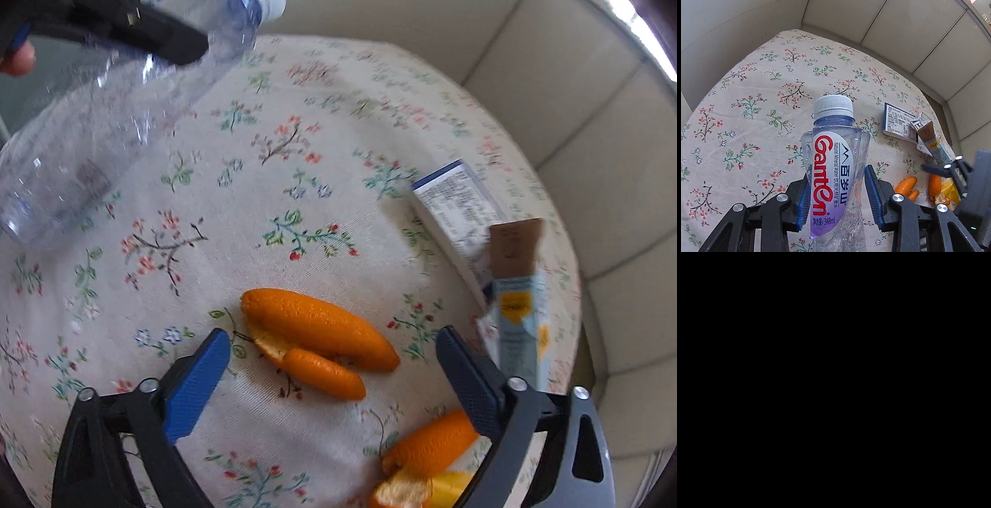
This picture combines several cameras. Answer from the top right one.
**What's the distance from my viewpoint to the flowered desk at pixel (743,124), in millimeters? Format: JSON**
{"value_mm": 185}

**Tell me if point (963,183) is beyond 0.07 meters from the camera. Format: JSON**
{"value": true}

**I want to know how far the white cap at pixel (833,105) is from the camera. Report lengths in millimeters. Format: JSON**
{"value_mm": 109}

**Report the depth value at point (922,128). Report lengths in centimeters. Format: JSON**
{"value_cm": 22.5}

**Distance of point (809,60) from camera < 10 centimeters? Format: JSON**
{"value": false}

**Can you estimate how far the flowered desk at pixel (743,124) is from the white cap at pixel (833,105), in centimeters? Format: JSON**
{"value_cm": 15.0}

